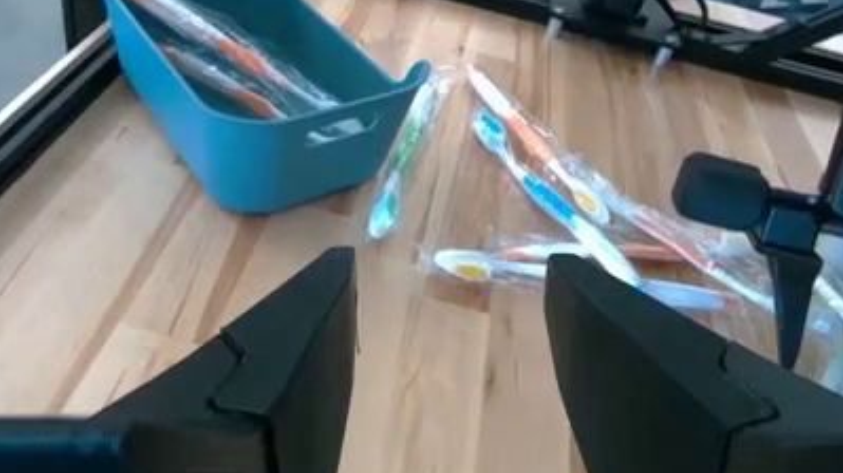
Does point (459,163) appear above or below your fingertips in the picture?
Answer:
above
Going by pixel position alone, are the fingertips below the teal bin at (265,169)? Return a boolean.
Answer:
true
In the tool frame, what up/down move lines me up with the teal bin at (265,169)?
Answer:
0.067 m down
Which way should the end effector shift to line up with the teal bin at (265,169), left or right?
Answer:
left
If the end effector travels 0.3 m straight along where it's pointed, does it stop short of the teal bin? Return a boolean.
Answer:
false
